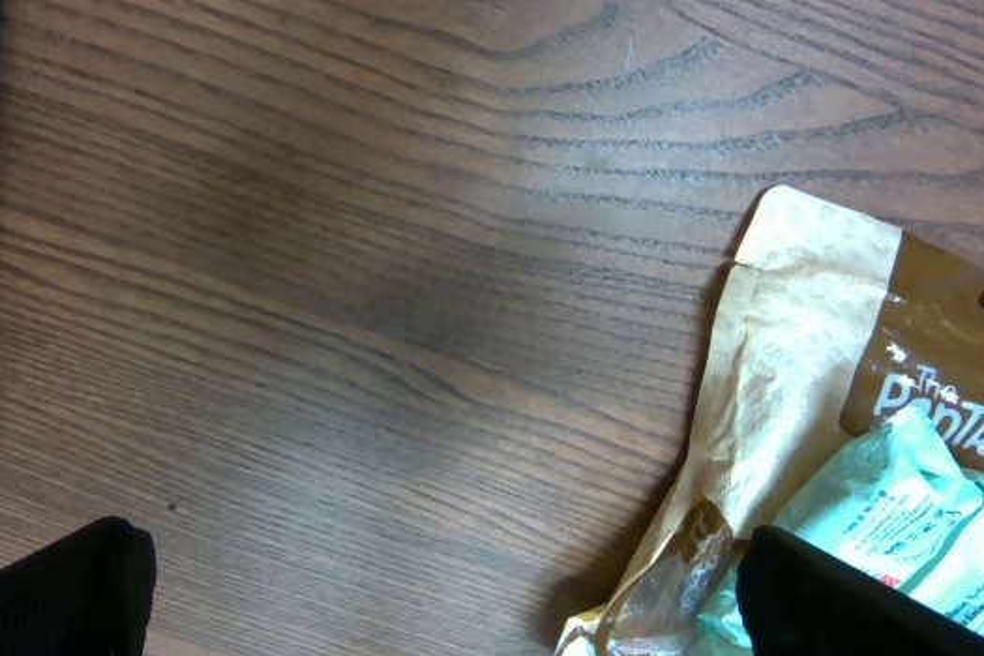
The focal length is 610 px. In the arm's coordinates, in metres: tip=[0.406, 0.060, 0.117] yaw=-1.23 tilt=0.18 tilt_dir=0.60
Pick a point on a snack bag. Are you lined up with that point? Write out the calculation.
Snack bag: pixel (870, 328)
Where the gripper would land: (450, 338)
Gap right in the image ≈ 0.131 m
Gap up in the image ≈ 0.011 m
Image right, in the arm's axes = (cos(yaw), sin(yaw)) = (cos(-1.23), sin(-1.23)) = (0.334, -0.942)
Image up, in the arm's axes = (-sin(yaw), cos(yaw)) = (0.942, 0.334)
Move = gap right * image right + gap up * image up = 0.131 * (0.334, -0.942) + 0.011 * (0.942, 0.334) = (0.054, -0.120) m
Goal = tip + move = (0.406, 0.060) + (0.054, -0.120) = (0.460, -0.060) m
Distance to move = sqrt(0.054^2 + (-0.120)^2) = 0.132 m
Lined up (within 0.02 m)? 0.132 >= 0.02, so no
